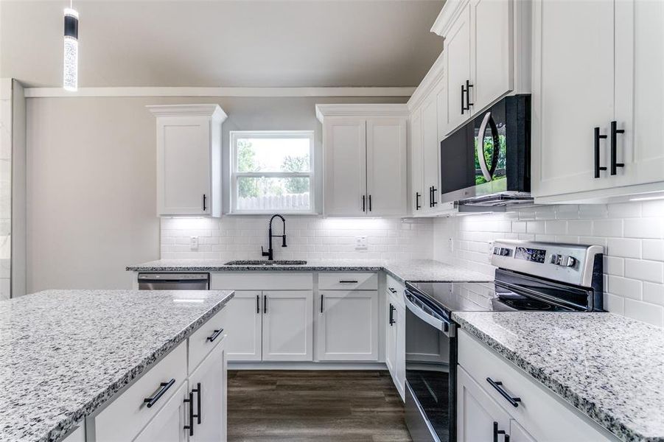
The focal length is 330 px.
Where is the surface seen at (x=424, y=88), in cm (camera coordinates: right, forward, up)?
(72, 256, 104)

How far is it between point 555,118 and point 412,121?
76.5 inches

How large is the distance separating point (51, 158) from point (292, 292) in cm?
301

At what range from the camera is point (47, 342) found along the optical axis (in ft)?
3.13

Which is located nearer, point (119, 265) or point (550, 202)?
point (550, 202)

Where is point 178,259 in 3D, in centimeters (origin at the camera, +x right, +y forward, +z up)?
(-160, 340, -40)

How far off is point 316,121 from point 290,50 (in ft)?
2.60

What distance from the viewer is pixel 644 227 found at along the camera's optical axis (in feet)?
3.90

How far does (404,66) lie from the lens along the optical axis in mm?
3066

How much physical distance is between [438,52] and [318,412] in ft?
10.0

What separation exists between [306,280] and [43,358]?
2.09 meters

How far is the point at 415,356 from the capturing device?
6.03 feet

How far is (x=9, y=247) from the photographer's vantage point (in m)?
3.38

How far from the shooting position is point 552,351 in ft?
3.00

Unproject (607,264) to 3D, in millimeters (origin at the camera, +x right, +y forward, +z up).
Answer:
(1126, 1332, -176)

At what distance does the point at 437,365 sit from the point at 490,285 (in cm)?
69

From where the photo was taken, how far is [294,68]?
309cm

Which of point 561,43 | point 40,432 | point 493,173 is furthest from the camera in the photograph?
point 493,173

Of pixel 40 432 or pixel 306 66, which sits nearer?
pixel 40 432

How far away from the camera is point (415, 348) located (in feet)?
6.02

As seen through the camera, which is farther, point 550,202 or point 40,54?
point 40,54

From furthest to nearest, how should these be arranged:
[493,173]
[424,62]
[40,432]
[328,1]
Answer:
[424,62] > [328,1] > [493,173] > [40,432]

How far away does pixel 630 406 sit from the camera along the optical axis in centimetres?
64
